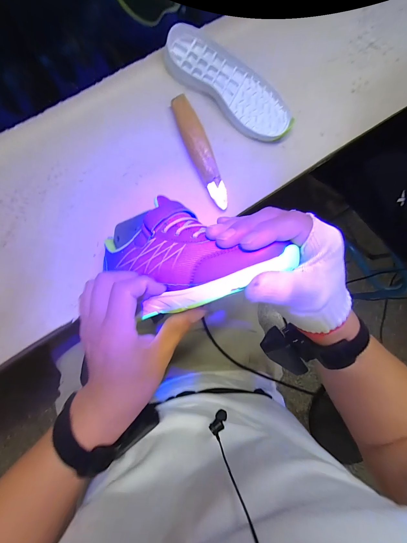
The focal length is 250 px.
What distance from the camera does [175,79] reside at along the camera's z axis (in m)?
0.353

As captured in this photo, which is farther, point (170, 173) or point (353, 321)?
point (170, 173)

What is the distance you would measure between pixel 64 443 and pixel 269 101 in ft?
1.627

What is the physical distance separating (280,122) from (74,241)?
1.144 ft

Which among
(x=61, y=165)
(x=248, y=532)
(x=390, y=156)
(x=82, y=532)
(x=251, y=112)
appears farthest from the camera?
(x=390, y=156)

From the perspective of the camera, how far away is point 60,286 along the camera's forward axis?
1.105ft

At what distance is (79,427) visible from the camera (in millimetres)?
224

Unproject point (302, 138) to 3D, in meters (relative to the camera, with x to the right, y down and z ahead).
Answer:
(0.158, -0.212, 0.392)

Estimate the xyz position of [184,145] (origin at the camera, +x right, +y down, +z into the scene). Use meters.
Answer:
(-0.028, -0.184, 0.358)

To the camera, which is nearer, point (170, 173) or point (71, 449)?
point (71, 449)

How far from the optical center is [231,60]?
1.188 ft

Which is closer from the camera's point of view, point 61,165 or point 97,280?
point 97,280

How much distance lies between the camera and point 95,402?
0.225 meters

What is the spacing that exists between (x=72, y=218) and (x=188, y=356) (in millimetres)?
308

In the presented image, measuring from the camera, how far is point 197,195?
0.361 meters

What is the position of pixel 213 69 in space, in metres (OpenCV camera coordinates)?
(0.014, -0.294, 0.357)

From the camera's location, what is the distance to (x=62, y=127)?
0.335 meters

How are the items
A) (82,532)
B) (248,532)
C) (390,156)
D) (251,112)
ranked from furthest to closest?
1. (390,156)
2. (251,112)
3. (82,532)
4. (248,532)

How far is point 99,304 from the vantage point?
0.217 metres

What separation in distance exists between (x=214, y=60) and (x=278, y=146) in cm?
15.4

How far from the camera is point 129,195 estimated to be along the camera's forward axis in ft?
1.150

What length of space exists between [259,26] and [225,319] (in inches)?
19.54

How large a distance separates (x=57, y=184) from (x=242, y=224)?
0.278m
